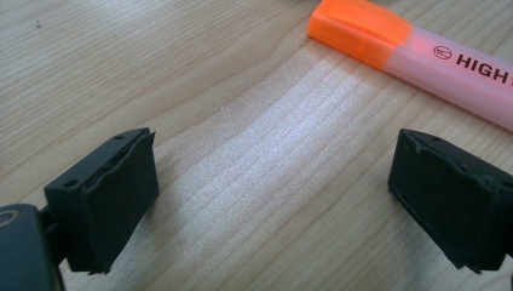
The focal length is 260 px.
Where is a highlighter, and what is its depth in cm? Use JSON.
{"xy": [459, 73], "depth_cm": 10.5}
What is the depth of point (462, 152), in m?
0.073
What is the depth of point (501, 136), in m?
0.107
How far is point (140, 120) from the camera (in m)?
0.109
